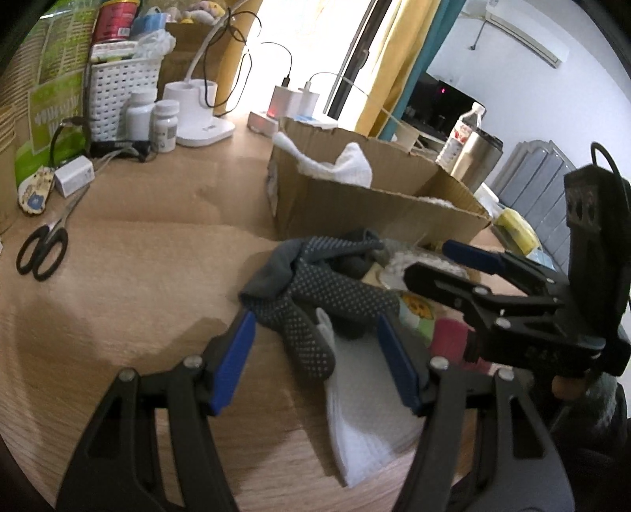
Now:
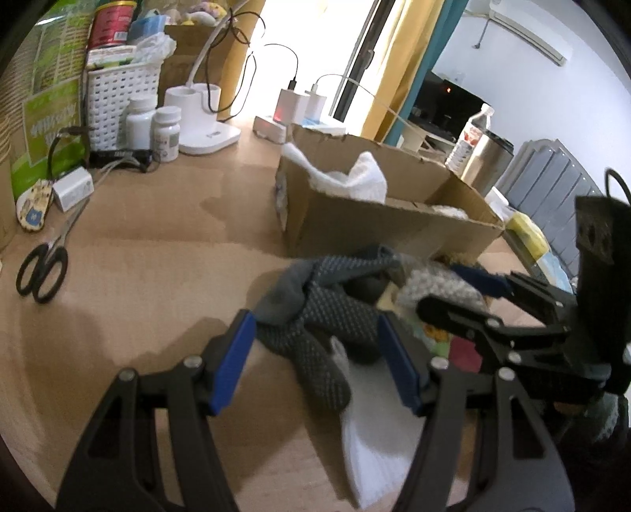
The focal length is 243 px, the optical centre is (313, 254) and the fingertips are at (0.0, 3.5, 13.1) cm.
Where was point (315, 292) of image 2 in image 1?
[302, 268]
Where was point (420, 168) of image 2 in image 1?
[408, 162]
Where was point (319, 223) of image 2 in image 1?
[306, 206]
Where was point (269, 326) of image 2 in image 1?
[259, 299]
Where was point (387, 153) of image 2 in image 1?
[374, 146]
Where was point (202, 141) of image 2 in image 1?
[198, 134]
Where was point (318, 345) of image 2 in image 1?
[304, 316]
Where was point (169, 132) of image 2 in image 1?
[167, 124]
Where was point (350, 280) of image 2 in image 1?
[335, 257]
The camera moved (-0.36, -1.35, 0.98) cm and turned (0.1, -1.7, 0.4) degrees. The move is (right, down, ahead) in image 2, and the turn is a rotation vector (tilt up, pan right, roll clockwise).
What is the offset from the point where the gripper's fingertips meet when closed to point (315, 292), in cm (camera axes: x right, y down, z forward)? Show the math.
Same point in image 1: (302, 268)
Lens distortion: small
Corrected for the turn = (302, 268) rotated by (-0.1, 1.7, -0.4) degrees = (309, 268)
Shift in y = 268 - 292 = -24 px
Pixels from centre = 268 - 254 = 14 px
Depth = (focal length × move down - pixels from centre × move ahead) / shift = (243 × (-1.35) - 14 × 0.98) / (-24) = (-328.05 - 13.72) / (-24) = -341.77 / (-24) = 14.2 cm
Right of the camera = (x - centre x) × depth / focal length = (315 - 313) × 14.2 / 243 = 0.1 cm
Down from the camera = (y - centre y) × depth / focal length = (292 - 254) × 14.2 / 243 = 2.2 cm
Offset = (right, down, depth) - fingertips = (0.1, 2.2, 14.2) - (0.0, 3.5, 13.1) = (0.1, -1.3, 1.1) cm
Between the fingers? maybe
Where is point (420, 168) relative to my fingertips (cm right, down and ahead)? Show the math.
Same point in image 1: (408, 162)
Lens distortion: too large to triangulate
Estimated depth ≈ 28.8 cm
Right of the camera ≈ 14.3 cm
Down from the camera ≈ -11.6 cm
Offset = (right, down, depth) - fingertips = (14.3, -11.6, 28.8) - (0.0, 3.5, 13.1) = (14.3, -15.1, 15.7) cm
Between the fingers? no
